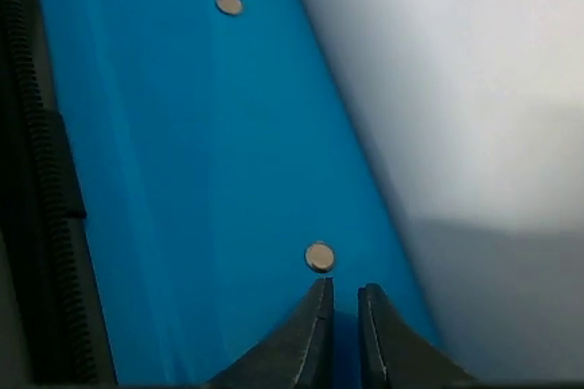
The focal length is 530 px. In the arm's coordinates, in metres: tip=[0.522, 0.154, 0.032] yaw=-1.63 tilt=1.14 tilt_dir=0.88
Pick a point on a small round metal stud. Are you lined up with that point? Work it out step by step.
Small round metal stud: at (319, 257)
Going straight down, the gripper lands at: (397, 278)
Offset right in the image ≈ -0.002 m
Offset up in the image ≈ 0.012 m
Image right, in the arm's axes = (cos(yaw), sin(yaw)) = (cos(-1.63), sin(-1.63)) = (-0.059, -0.998)
Image up, in the arm's axes = (-sin(yaw), cos(yaw)) = (0.998, -0.059)
Move = offset right × image right + offset up × image up = -0.002 × (-0.059, -0.998) + 0.012 × (0.998, -0.059) = (0.012, 0.001) m
Goal = tip + move = (0.522, 0.154) + (0.012, 0.001) = (0.534, 0.155) m
Length of the move = √(0.012² + 0.001²) = 0.012 m
Lined up (within 0.02 m)? 0.012 < 0.02, so yes
